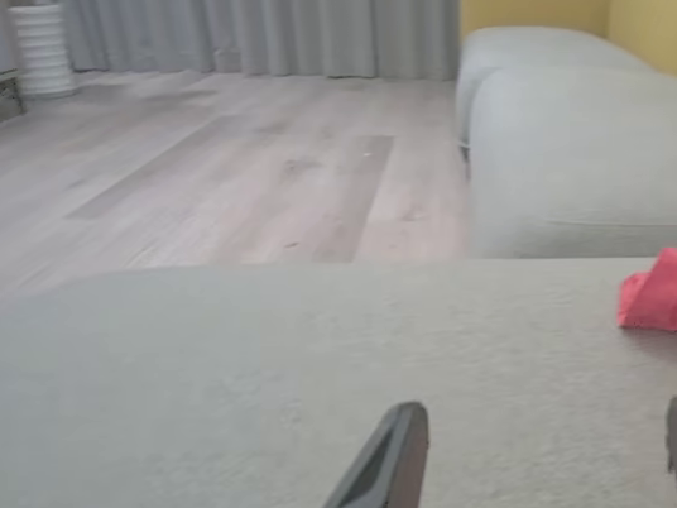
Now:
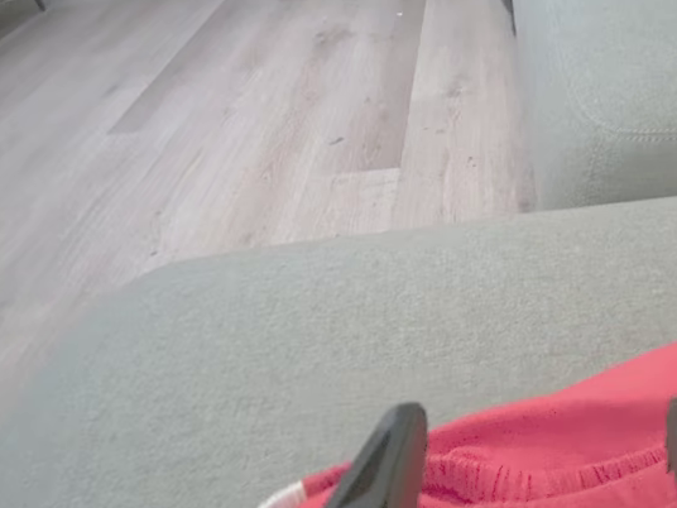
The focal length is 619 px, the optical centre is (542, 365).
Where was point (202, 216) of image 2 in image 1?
hidden
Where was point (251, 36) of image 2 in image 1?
[224, 156]
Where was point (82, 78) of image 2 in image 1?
[49, 172]
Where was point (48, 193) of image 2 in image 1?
out of view
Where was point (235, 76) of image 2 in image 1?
[202, 185]
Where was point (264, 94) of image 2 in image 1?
[227, 202]
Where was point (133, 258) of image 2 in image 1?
hidden
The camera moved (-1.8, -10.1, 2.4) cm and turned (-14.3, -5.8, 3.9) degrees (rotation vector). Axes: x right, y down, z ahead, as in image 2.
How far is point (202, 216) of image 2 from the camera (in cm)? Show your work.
Match in image 1: hidden, so can't triangulate
Depth by eye: about 118.2 cm
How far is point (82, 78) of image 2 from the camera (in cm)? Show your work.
Match in image 1: (49, 172)
Lens distortion: too large to triangulate
Depth by eye: about 174.2 cm
